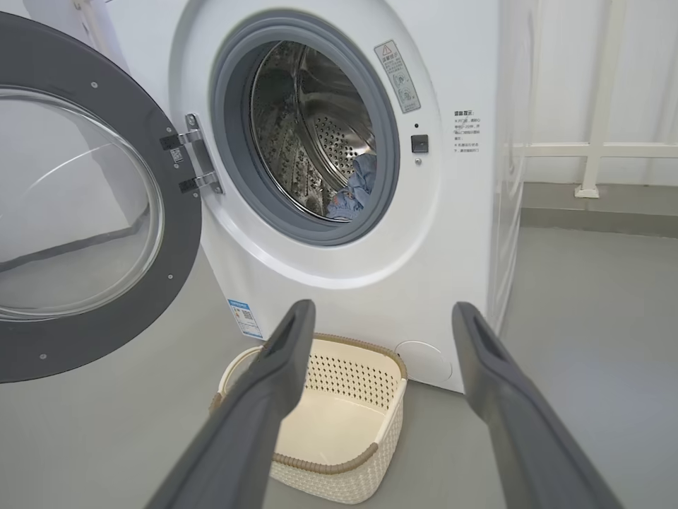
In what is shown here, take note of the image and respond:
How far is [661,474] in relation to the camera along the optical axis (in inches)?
16.49

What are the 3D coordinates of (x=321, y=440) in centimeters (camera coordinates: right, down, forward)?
(-2.9, 31.6, 58.9)

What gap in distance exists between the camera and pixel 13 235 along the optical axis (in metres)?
0.40

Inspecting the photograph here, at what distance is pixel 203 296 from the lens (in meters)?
1.10

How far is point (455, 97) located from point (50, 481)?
0.89 metres

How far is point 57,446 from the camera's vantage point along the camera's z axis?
69.2 cm

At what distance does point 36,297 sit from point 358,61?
47.9 cm

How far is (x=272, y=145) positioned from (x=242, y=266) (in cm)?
24.4

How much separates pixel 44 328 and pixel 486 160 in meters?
0.59

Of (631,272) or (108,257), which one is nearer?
(108,257)

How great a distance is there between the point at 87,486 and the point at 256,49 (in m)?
0.75

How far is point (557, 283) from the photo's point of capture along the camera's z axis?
2.664 feet

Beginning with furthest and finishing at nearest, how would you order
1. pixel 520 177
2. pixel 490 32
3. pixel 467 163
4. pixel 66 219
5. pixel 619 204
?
pixel 619 204, pixel 520 177, pixel 66 219, pixel 467 163, pixel 490 32

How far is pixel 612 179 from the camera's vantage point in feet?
3.46

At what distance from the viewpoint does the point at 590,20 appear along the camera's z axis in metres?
0.83

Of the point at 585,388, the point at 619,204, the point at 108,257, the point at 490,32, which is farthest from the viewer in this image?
the point at 619,204

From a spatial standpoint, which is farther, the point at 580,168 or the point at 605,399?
the point at 580,168

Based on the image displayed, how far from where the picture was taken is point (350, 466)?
39.5 cm

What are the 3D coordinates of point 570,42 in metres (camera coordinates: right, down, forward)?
(0.640, -0.589, 0.880)

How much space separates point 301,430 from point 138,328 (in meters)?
0.32

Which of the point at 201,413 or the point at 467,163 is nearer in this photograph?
the point at 467,163

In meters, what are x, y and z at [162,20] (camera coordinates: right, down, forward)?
(-0.241, -0.320, 0.482)

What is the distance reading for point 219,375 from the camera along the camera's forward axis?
2.549 feet
